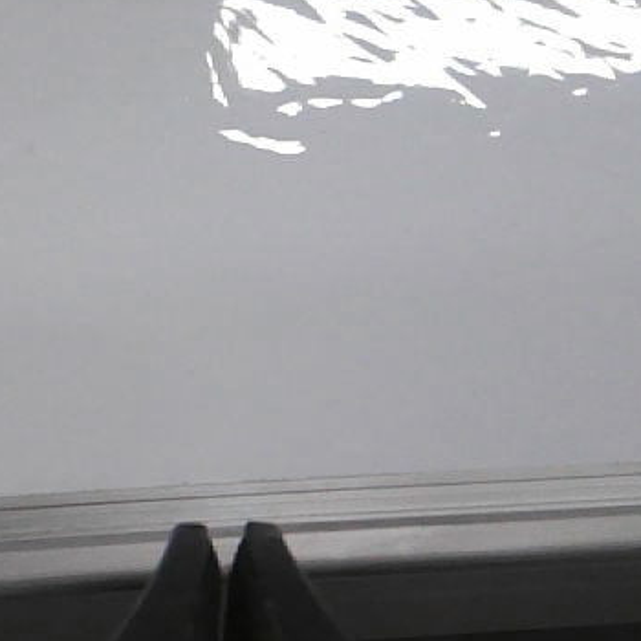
Q1. What's the forward offset of the rail @ column 462, row 500 from the fingertips along the tool axis?
A1. 6.7 centimeters

Q2. Give the lateral move that would center the gripper on the rail @ column 462, row 500.
A2. 5.1 centimeters right

